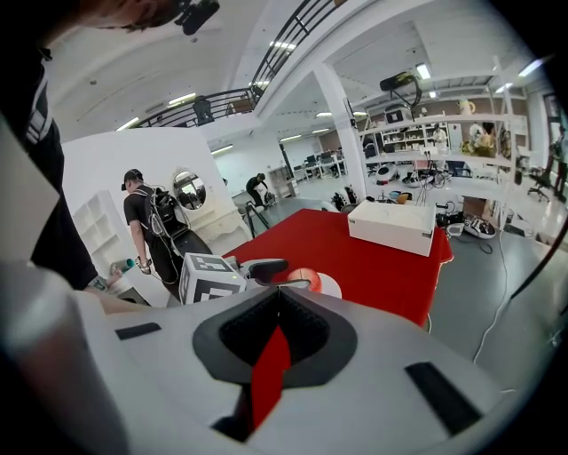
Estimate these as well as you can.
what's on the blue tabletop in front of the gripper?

the tabletop is actually red, not blue, and it has a white box on it.

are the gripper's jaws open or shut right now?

they look closed or nearly closed, with the tips together.

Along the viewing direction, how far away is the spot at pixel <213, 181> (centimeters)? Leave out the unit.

185.6

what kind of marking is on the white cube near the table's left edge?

black blocky marker pattern

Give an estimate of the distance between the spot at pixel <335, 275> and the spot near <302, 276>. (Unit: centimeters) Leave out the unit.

13.7

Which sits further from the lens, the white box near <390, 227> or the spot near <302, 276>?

white box

